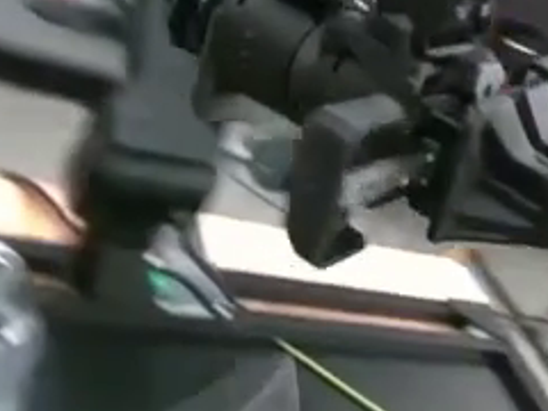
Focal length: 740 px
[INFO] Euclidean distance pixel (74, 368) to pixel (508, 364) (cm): 39
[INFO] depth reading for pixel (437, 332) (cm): 70
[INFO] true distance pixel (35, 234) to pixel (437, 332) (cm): 35
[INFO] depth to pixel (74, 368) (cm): 54
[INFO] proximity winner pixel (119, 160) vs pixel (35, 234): pixel (119, 160)
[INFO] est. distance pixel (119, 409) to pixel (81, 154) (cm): 17
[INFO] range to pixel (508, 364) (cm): 69
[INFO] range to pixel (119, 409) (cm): 51
